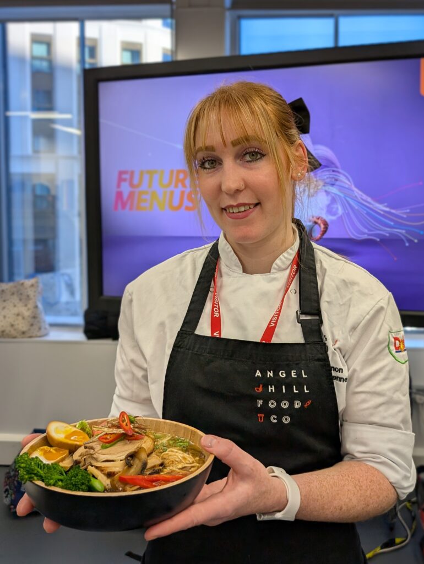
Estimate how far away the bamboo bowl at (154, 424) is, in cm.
44.9
